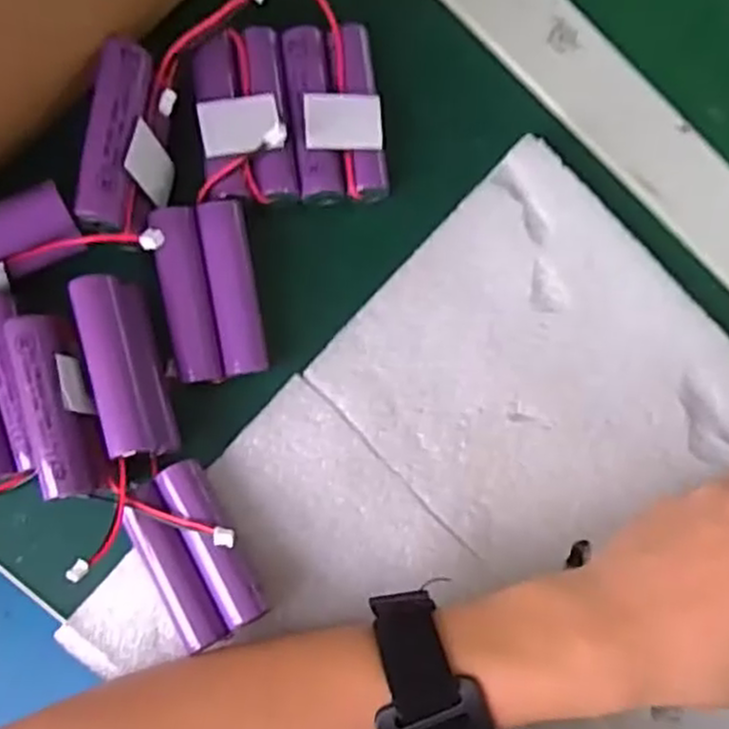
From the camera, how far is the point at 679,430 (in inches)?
12.94

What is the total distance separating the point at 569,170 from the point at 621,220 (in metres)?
0.031

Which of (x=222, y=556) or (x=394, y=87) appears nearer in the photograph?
(x=222, y=556)

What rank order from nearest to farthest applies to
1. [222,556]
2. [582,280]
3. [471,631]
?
[471,631] → [222,556] → [582,280]

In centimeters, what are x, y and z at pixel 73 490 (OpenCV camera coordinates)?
(-10.5, 4.7, 26.6)

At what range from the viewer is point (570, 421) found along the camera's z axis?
12.63 inches

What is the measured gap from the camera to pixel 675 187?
35.7 centimetres

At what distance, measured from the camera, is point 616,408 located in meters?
0.326

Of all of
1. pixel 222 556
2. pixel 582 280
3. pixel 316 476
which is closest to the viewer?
pixel 222 556

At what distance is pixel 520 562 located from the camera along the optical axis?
30.5 cm

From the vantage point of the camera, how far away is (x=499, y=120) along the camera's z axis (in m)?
0.350

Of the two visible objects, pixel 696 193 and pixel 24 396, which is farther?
pixel 696 193

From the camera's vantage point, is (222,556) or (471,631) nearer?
(471,631)

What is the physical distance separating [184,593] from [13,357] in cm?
10.5

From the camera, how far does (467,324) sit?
319 mm

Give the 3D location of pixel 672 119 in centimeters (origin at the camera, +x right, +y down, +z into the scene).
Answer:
(13.8, -10.5, 36.2)

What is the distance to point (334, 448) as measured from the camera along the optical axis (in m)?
0.301

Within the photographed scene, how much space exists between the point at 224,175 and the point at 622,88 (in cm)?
18.2

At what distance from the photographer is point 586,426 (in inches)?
12.68

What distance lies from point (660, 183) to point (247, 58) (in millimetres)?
187

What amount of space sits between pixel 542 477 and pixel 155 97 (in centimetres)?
21.3

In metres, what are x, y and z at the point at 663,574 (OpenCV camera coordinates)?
(0.098, 0.070, 0.237)

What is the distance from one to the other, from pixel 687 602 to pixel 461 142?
21.1 centimetres
